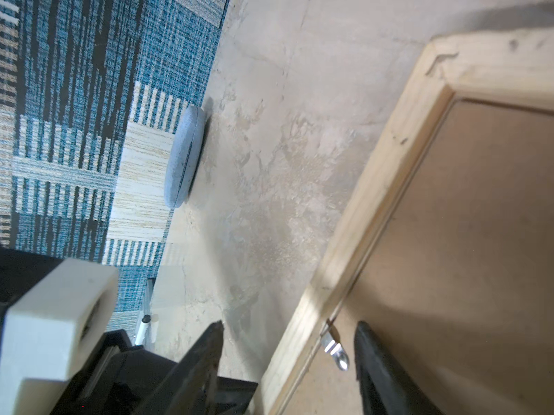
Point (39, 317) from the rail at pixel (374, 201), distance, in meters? 0.128 m
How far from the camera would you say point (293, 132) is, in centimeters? 17.8 cm
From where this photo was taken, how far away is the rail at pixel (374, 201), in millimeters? 99 mm
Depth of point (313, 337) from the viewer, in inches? 4.7 in
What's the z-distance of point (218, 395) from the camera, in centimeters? 14.7 cm
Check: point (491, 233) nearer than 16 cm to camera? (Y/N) Y
